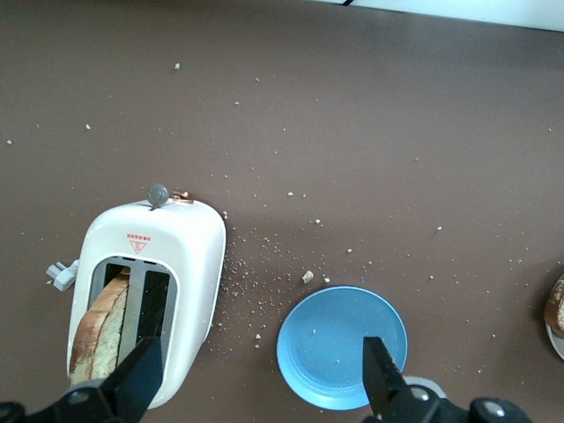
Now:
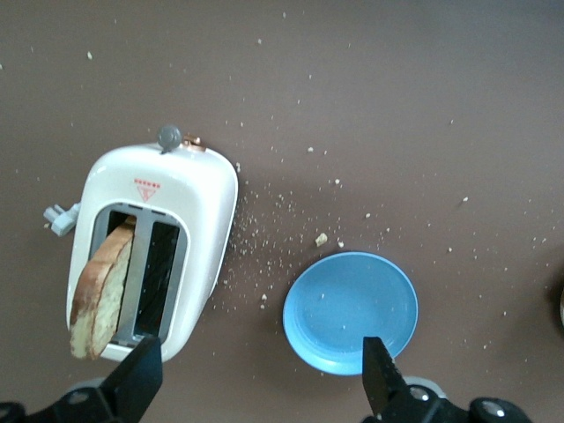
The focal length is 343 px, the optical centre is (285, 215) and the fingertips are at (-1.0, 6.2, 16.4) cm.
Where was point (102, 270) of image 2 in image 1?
[99, 319]
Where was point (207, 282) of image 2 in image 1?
[199, 325]
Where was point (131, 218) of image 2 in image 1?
[126, 269]
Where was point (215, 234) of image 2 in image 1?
[204, 279]
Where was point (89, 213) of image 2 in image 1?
[87, 268]
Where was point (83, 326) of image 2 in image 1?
[81, 372]
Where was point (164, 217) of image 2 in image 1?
[155, 266]
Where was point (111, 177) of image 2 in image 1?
[106, 234]
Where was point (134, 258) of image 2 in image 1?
[129, 306]
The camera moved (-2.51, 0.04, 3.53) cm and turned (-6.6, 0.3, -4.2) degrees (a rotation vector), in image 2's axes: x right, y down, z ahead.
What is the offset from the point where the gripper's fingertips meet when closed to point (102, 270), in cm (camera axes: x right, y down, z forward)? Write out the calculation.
Same point in image 1: (99, 319)
Lens distortion: small
With the camera's turn undone = (99, 319) rotated by (6.6, -0.3, 4.2) degrees = (96, 264)
Shift in x = 96 - 102 = -6 px, too small to triangulate
Depth by eye ≈ 27.3 cm
Right of the camera ≈ -14.7 cm
Down from the camera ≈ 4.5 cm
Offset = (right, down, depth) - fingertips = (-14.7, 4.5, 27.3) - (-1.0, 6.2, 16.4) = (-13.7, -1.7, 10.9) cm
Between the fingers? no
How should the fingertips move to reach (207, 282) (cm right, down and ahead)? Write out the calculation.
Same point in image 1: (199, 325)
Lens distortion: small
With the camera's turn undone = (199, 325) rotated by (6.6, -0.3, 4.2) degrees = (193, 277)
Shift in x = 193 - 207 = -14 px
Pixels from centre = 193 - 285 = -92 px
Depth = (focal length * move right - pixels from centre * move ahead) / shift = (343 * (-2.51) - (-92) * 3.53) / (-14) = (-860.93 - (-324.76)) / (-14) = -536.17 / (-14) = 38.3 cm
Right of the camera = (x - centre x) * depth / focal length = (207 - 285) * 38.3 / 343 = -8.7 cm
Down from the camera = (y - centre y) * depth / focal length = (282 - 215) * 38.3 / 343 = 7.5 cm
Offset = (right, down, depth) - fingertips = (-8.7, 7.5, 38.3) - (-1.0, 6.2, 16.4) = (-7.7, 1.3, 21.9) cm
Between the fingers? no
